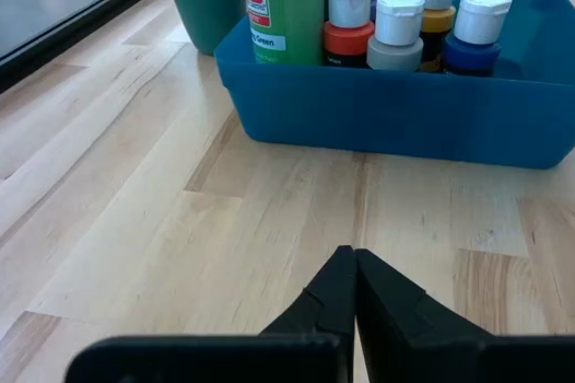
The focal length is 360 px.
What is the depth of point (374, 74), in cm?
20.8
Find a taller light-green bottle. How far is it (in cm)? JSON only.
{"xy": [285, 20], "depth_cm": 20.8}
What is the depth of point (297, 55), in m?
0.228
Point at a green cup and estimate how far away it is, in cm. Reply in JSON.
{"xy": [210, 16], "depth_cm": 35.1}
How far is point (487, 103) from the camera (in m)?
0.211
